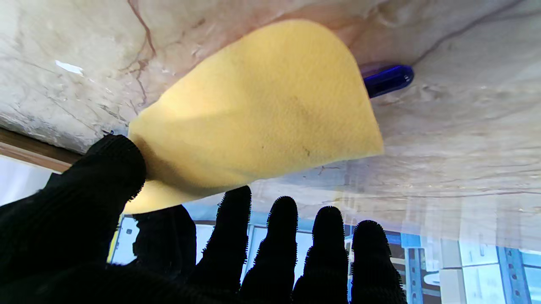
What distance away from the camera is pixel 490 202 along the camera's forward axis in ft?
0.473

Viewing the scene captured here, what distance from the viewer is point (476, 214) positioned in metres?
0.174

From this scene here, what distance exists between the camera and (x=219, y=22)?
62mm

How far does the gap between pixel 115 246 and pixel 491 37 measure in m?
0.959

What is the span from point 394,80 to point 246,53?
42mm

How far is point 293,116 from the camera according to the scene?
7.5 centimetres

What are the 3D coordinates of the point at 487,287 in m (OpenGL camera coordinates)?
(0.265, -0.151, -0.269)

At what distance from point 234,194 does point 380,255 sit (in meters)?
0.072

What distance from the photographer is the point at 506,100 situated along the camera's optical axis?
0.065 meters

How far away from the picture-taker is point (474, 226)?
0.700ft

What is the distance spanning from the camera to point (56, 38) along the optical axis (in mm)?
84

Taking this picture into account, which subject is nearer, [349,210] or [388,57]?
[388,57]

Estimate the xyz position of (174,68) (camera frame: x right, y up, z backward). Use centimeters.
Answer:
(-3.3, 3.4, -8.5)

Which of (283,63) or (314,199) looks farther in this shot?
(314,199)

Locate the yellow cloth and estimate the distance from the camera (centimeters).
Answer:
[253, 114], 7.9 centimeters

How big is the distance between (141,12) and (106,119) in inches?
4.52

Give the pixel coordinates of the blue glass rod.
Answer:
[387, 80]

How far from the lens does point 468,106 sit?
0.233 feet
